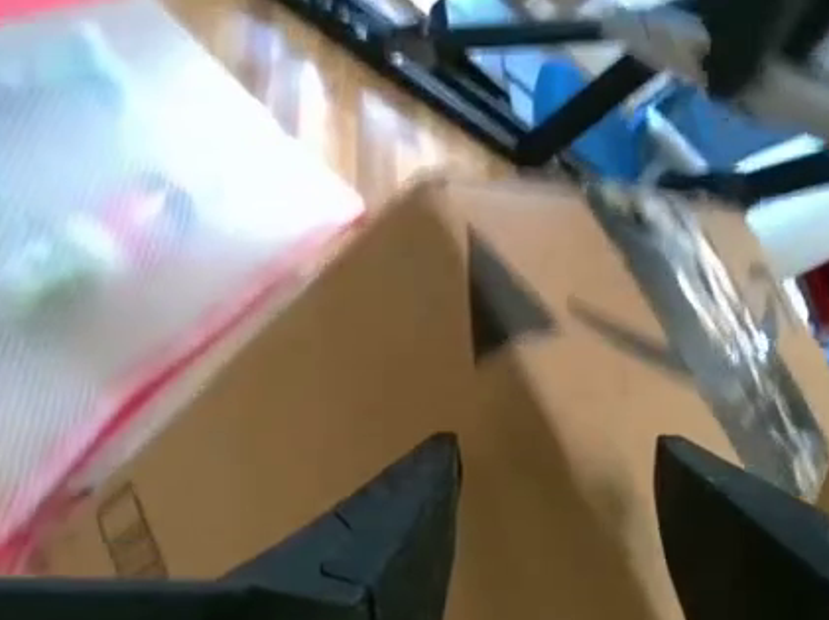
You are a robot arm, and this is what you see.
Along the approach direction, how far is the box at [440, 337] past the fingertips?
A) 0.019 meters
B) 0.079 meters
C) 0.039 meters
A) 0.019 meters
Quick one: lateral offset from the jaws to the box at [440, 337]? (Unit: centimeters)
left by 1.8 centimeters
